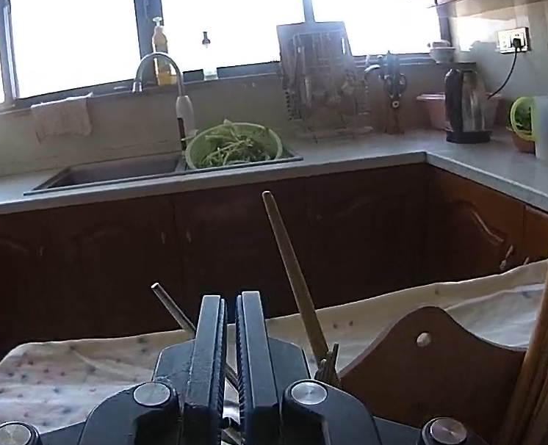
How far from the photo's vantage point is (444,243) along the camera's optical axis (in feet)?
3.85

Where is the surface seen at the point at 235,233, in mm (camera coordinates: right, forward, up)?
(-103, 1212, -29)

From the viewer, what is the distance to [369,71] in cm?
152.1

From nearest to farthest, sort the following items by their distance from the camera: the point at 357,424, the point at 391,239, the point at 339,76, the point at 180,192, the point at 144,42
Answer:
1. the point at 357,424
2. the point at 180,192
3. the point at 391,239
4. the point at 339,76
5. the point at 144,42

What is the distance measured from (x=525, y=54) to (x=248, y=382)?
67.18 inches

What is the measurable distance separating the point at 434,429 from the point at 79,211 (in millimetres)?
1191

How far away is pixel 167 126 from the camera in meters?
1.60

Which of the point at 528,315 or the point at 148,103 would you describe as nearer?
the point at 528,315

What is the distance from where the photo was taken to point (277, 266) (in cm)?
125.6

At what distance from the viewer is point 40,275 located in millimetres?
1161

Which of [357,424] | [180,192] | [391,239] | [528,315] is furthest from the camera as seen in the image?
[391,239]

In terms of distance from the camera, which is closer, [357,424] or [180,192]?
[357,424]

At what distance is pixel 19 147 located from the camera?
154.4 cm

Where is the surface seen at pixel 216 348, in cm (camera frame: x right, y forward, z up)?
(-1.3, 9.9, -2.8)

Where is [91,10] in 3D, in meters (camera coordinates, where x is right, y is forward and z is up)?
(-0.751, 1.639, 0.885)

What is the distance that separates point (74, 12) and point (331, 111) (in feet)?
3.78

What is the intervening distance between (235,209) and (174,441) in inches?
44.35

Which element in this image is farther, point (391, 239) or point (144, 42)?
point (144, 42)

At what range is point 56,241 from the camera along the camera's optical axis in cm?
114.2

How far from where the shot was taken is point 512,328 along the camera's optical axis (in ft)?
1.48

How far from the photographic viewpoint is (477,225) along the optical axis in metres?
1.00

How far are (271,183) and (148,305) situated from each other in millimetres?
486

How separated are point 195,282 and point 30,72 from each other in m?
1.23
